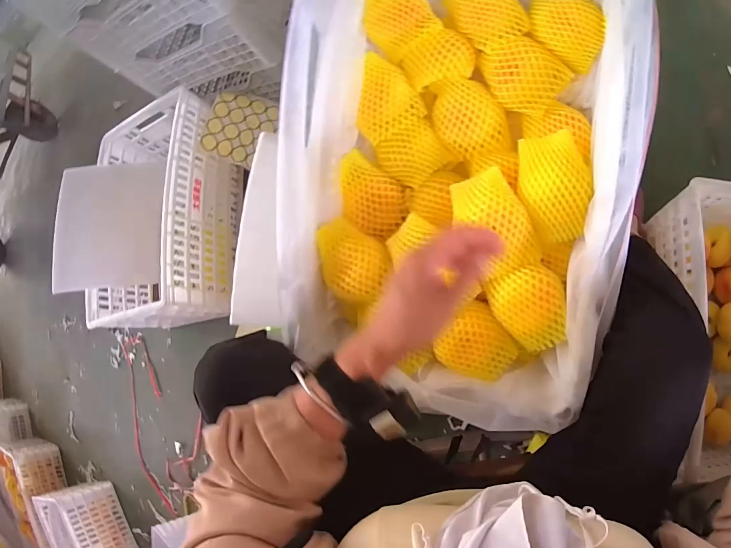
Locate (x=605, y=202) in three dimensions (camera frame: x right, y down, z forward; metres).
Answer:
(0.228, -0.075, 0.344)

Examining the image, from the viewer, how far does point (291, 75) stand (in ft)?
1.350

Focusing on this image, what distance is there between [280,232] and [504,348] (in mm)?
289

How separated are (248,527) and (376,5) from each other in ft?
1.829

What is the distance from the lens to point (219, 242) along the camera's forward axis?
0.848 meters

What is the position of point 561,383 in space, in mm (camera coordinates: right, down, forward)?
(206, 118, 389)

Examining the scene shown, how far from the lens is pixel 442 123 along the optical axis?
45.3cm

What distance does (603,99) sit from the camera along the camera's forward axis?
32.7 cm

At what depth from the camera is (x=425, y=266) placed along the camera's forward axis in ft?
0.943

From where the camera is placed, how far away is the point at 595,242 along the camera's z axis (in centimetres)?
35.8

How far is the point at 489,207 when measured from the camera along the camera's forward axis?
40.4 centimetres

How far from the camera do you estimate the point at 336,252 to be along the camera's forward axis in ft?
1.627

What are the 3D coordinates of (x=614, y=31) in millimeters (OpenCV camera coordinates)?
(219, -246, 290)

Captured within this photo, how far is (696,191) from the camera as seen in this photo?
401 mm
